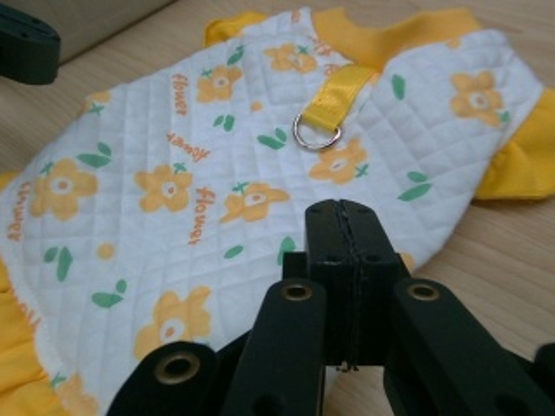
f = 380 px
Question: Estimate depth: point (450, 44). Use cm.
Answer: Roughly 17.2 cm from the viewpoint.

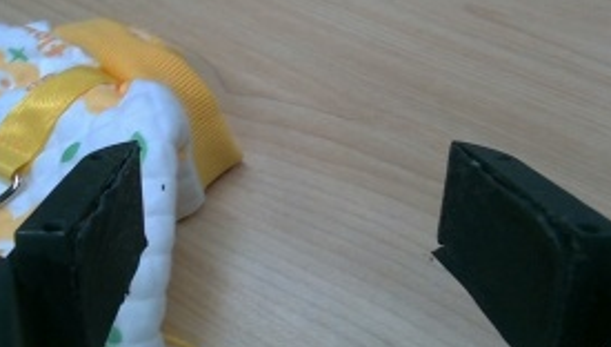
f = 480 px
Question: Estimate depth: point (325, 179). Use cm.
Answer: Roughly 19.6 cm from the viewpoint.

